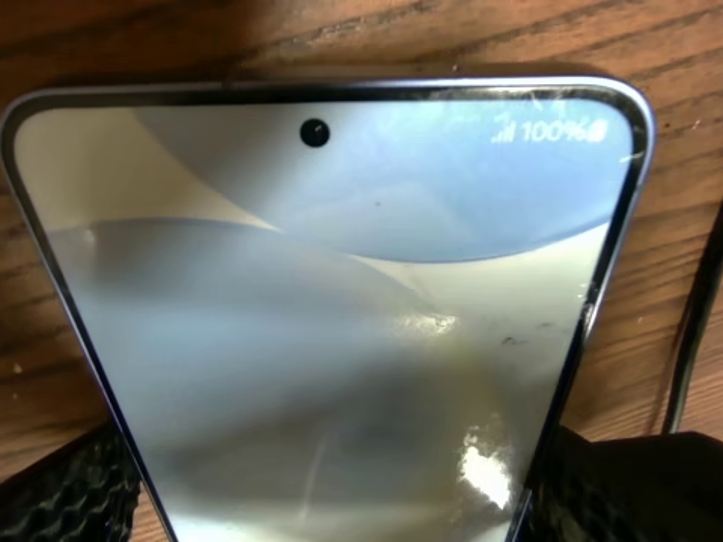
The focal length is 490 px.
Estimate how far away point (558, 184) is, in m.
0.066
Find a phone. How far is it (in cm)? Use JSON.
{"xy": [330, 243], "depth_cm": 6.8}
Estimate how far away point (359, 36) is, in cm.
6.8
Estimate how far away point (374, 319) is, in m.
0.075
